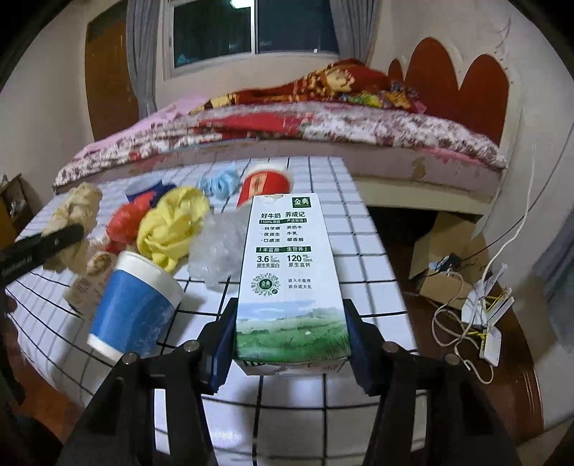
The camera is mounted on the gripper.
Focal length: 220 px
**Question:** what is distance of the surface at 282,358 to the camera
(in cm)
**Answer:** 8.6cm

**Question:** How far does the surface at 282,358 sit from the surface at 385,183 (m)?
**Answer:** 0.631m

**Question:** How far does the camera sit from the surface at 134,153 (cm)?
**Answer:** 51.9cm

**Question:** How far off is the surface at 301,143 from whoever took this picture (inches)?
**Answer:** 20.4in

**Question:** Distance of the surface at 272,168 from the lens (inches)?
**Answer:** 10.6in

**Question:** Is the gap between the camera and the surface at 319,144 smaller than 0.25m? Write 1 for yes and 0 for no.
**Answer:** 0

